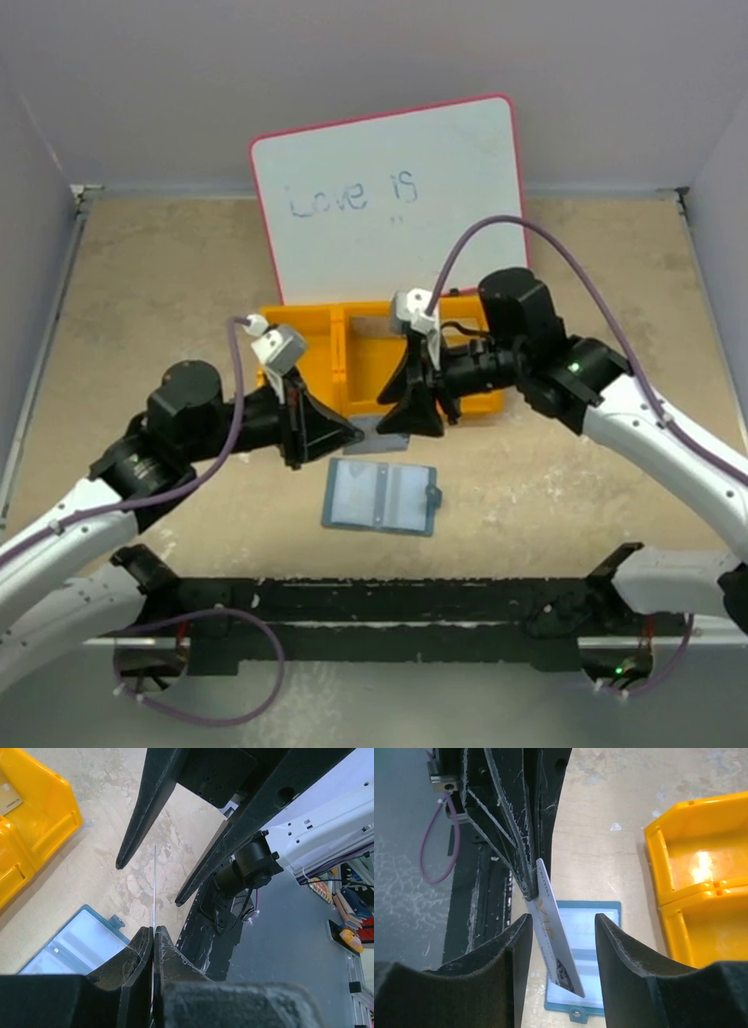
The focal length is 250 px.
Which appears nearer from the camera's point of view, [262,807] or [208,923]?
[262,807]

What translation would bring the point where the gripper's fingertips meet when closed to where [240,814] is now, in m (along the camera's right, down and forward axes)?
(0.046, -0.064, -0.018)

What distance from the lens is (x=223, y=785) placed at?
0.530 ft

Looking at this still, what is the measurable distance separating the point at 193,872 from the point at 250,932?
1.434 feet

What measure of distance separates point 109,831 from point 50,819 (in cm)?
10.1

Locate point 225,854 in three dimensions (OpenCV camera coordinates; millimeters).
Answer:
(20, -18, 136)

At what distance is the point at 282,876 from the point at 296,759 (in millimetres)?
680

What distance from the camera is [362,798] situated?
37.6 centimetres

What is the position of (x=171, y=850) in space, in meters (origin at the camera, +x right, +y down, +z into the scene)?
(-0.033, -0.077, 0.525)

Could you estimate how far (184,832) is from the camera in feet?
1.902

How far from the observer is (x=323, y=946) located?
0.713 meters

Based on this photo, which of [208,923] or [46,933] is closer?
[46,933]

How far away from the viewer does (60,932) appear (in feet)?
1.034

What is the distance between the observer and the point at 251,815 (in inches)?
5.02

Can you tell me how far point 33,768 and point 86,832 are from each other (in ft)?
0.395

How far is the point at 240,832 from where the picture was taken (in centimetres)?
13.1

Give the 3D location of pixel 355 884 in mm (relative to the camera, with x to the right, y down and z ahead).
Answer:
(767, -14, 1199)

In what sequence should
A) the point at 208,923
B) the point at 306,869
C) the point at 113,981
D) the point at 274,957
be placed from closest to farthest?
1. the point at 113,981
2. the point at 208,923
3. the point at 274,957
4. the point at 306,869

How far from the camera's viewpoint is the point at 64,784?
33.4 cm

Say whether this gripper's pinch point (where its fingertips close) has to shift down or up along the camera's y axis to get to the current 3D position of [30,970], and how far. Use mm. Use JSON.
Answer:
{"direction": "down", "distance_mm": 69}

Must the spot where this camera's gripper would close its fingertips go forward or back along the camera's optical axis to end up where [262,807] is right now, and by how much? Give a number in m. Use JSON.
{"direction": "back", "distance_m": 0.022}

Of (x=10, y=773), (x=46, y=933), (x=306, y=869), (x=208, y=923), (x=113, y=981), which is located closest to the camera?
(x=113, y=981)

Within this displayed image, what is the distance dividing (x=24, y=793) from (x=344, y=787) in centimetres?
67.1

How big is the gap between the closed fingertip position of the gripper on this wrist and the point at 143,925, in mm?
266

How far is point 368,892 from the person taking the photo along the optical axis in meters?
1.207

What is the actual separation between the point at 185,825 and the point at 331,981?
1.762ft

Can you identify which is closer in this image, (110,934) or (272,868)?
(110,934)
